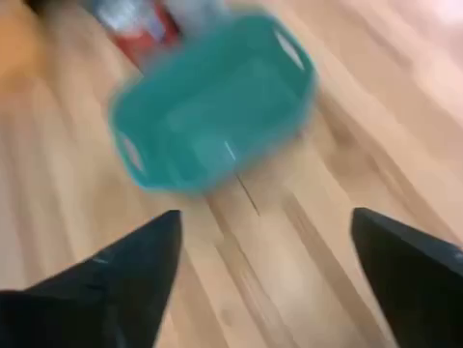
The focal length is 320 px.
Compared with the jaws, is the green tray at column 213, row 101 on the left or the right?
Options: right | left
left
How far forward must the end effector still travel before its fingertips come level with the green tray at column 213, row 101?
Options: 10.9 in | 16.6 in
10.9 in
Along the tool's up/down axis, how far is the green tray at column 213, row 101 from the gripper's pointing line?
Up: 0.2 in
